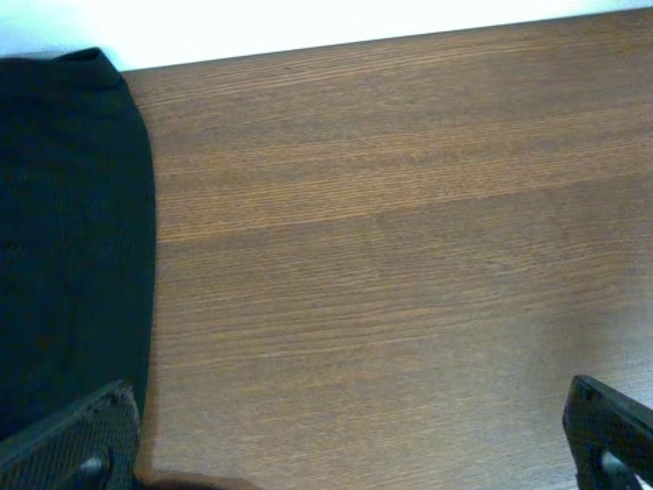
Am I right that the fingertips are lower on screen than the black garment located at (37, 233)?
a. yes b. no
a
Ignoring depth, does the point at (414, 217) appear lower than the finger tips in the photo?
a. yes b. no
b
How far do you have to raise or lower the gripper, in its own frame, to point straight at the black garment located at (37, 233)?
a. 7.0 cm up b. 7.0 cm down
b
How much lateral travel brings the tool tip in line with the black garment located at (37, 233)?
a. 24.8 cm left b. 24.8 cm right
a
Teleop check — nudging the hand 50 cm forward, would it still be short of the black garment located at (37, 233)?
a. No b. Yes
a
